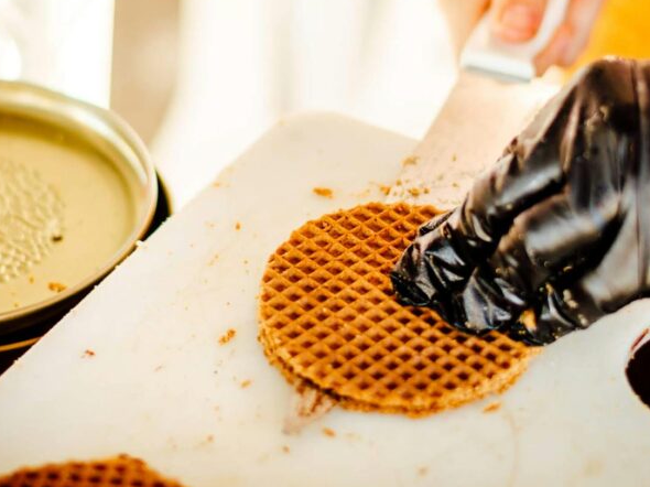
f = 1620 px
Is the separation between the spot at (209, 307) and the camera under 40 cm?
no

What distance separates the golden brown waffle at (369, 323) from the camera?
Seen from the camera, the golden brown waffle at (369, 323) lies at a depth of 59.6 cm.

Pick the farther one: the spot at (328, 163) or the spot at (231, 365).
Seen from the camera, of the spot at (328, 163) and the spot at (231, 365) the further one is the spot at (328, 163).

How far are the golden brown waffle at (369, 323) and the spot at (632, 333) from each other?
The actual distance between the golden brown waffle at (369, 323) and the spot at (632, 333) is close to 10.1 cm.

